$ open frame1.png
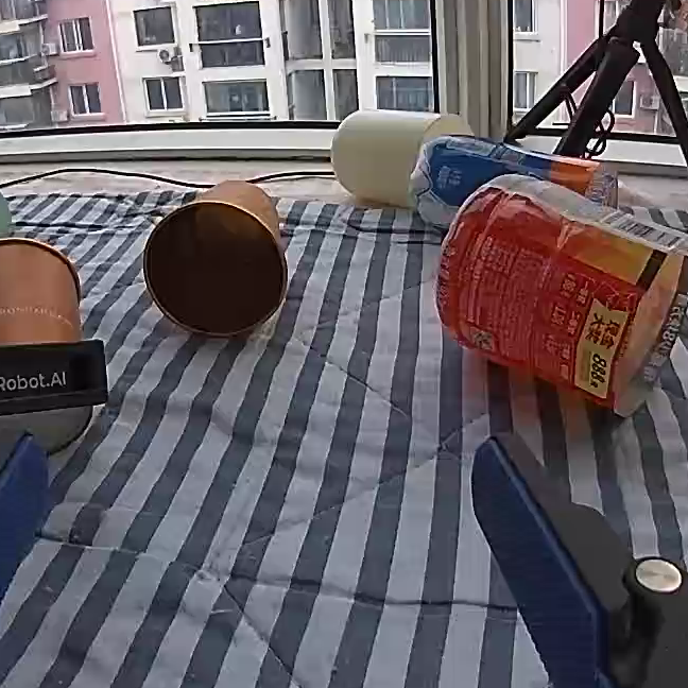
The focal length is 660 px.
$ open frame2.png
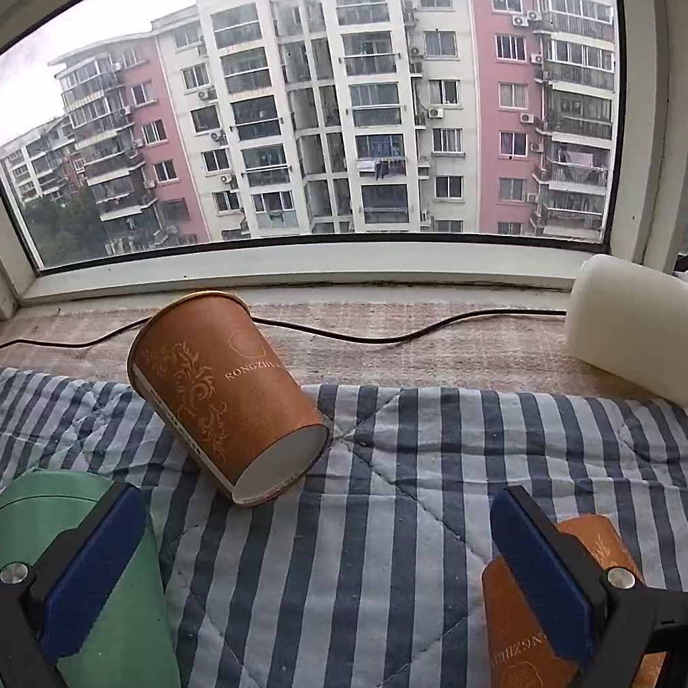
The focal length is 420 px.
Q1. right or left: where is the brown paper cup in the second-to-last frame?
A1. left

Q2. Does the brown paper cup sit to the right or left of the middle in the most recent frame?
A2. left

